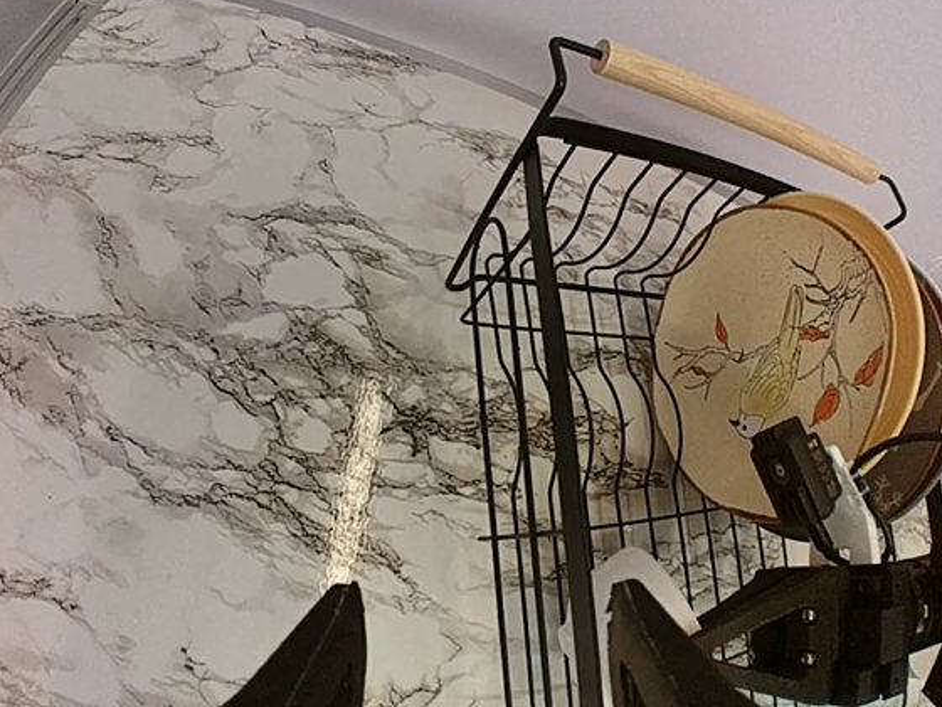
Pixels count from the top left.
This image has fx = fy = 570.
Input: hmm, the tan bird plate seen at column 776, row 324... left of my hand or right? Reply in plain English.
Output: Right, as far as I can tell.
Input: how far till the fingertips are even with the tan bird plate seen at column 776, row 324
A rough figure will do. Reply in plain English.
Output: Around 22 cm to go.
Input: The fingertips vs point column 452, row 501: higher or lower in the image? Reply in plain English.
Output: In the image, the fingertips appear lower than point column 452, row 501.
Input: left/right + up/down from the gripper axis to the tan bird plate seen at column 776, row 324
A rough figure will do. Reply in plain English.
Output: It's 18 cm to the right and 5 cm down.
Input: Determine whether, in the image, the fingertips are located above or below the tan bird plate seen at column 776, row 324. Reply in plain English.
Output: In the image, the fingertips are below the tan bird plate seen at column 776, row 324.
